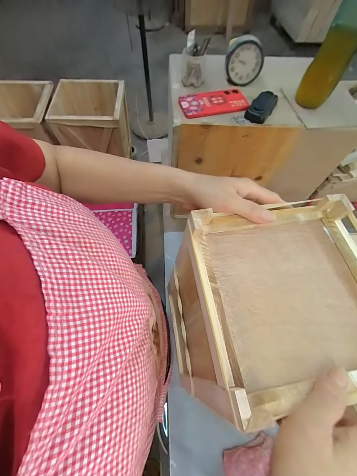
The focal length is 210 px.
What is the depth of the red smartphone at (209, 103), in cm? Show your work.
Opposite edges: (180, 108), (246, 99)
Physical span across the view ≈ 16.3 cm
Span in the image = √((246 - 180)² + (108 - 99)²) = 67 px
Depth = focal length · physical span / span in the image = 210 · 16.3 / 67 = 51.1 cm
